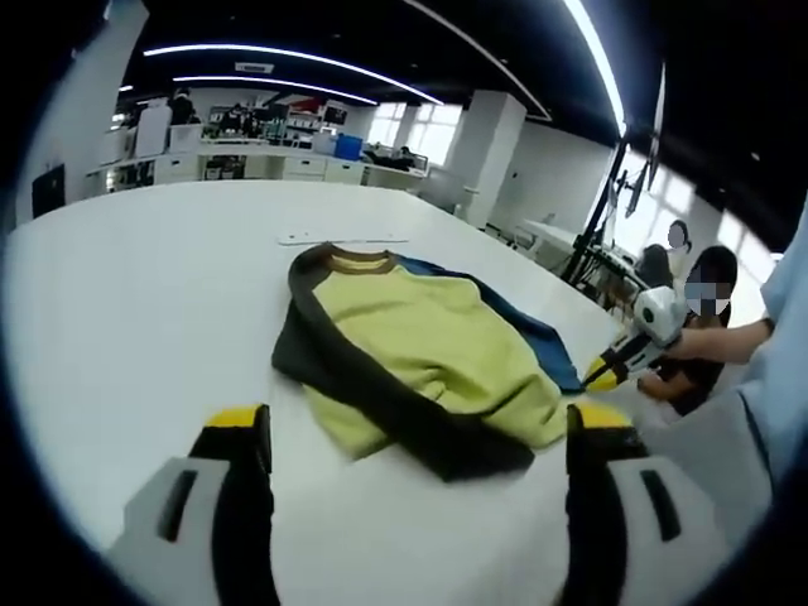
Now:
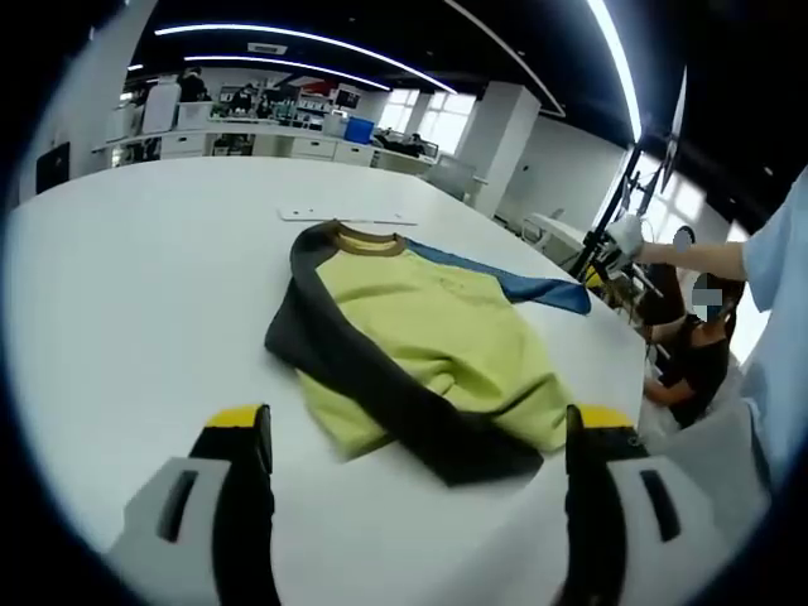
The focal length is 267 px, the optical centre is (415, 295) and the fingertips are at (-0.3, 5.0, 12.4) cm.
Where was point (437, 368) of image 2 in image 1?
[429, 376]
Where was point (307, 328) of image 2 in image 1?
[309, 346]
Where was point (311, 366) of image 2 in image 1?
[315, 380]
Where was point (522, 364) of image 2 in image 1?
[508, 367]
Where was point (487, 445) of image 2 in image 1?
[479, 442]
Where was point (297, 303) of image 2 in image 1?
[298, 323]
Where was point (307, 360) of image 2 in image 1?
[311, 375]
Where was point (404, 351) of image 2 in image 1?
[399, 362]
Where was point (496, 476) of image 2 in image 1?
[488, 472]
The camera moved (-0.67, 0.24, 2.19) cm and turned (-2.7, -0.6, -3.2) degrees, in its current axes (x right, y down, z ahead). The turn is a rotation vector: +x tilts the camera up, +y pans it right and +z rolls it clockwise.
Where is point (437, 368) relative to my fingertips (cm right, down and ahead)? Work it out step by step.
In image 1: (429, 376)
Lens distortion: small
With the camera's turn undone = (429, 376) rotated by (2.7, 0.6, 3.2) degrees = (427, 363)
Disparity in x = 427 - 437 = -10 px
Pixels from centre = 427 - 415 = 12 px
Depth = (focal length * move right - pixels from centre * move ahead) / disparity = (267 * (-0.67) - 12 * 2.19) / (-10) = (-178.89 - 26.28) / (-10) = -205.17 / (-10) = 20.5 cm
Right of the camera = (x - centre x) * depth / focal length = (437 - 415) * 20.5 / 267 = 1.7 cm
Down from the camera = (y - centre y) * depth / focal length = (368 - 295) * 20.5 / 267 = 5.6 cm
Offset = (right, down, depth) - fingertips = (1.7, 5.6, 20.5) - (-0.3, 5.0, 12.4) = (2.0, 0.6, 8.1) cm
Between the fingers? no
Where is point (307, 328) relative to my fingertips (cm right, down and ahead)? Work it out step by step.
In image 1: (309, 346)
Lens distortion: small
With the camera's turn undone = (309, 346) rotated by (2.7, 0.6, 3.2) degrees = (311, 327)
Disparity in x = 311 - 307 = 4 px, too small to triangulate
Estimated depth ≈ 20.2 cm
Right of the camera ≈ -8.7 cm
Down from the camera ≈ 2.7 cm
Offset = (right, down, depth) - fingertips = (-8.7, 2.7, 20.2) - (-0.3, 5.0, 12.4) = (-8.4, -2.3, 7.8) cm
Between the fingers? no
